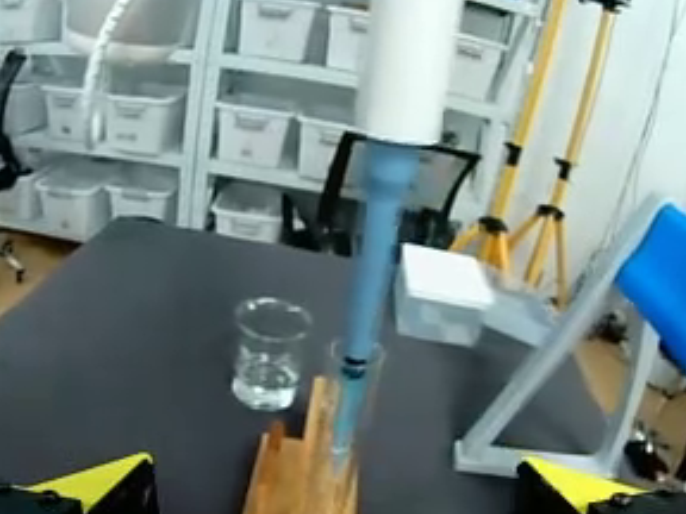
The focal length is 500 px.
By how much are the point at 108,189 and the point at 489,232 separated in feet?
5.192

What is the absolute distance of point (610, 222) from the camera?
7.825 ft

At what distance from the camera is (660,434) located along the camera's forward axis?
168.5cm

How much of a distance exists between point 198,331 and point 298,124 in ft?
4.880

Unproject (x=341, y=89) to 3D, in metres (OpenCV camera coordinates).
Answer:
(-0.005, -0.728, 2.096)

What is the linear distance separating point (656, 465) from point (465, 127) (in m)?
1.610

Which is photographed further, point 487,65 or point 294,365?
point 487,65

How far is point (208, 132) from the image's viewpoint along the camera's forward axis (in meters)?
1.863

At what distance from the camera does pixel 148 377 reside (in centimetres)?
44.0

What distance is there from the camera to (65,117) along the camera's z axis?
1.832m

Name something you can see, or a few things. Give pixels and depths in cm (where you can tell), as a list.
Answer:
- small white box (446, 291): 57.2 cm
- clear test tube (341, 422)

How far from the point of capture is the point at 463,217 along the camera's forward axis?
6.529ft

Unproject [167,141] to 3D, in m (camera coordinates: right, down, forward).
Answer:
(-0.699, -0.471, 1.901)

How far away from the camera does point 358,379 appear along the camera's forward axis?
0.596 ft

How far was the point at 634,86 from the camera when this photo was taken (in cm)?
210.1

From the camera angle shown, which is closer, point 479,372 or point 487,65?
point 479,372

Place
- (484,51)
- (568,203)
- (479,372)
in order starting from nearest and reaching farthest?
(479,372) < (484,51) < (568,203)

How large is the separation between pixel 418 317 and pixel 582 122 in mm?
1622
